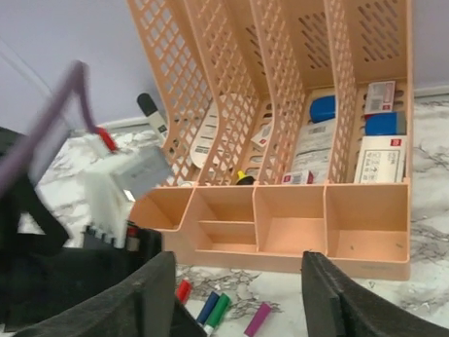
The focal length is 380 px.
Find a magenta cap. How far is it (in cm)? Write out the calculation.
Position in the image: (264, 310)
Edge pixels: (247, 335), (267, 305)
Size in the image = sqrt((267 - 247)^2 + (335 - 305)^2) = 36 px
Physical size: about 4.0 cm
Distance from the camera = focal length * physical size / size in the image = 380 * 4.0 / 36 = 42.2 cm
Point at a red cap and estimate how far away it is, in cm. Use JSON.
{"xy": [184, 288], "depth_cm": 48.1}
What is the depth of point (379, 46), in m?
0.529
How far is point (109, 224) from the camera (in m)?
0.259
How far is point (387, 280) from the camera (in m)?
0.412
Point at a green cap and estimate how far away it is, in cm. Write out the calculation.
Position in the image: (223, 303)
Edge pixels: (211, 325), (227, 295)
Size in the image = sqrt((227 - 211)^2 + (325 - 295)^2) = 34 px
Physical size: about 3.9 cm
Distance from the camera = focal length * physical size / size in the image = 380 * 3.9 / 34 = 43.6 cm
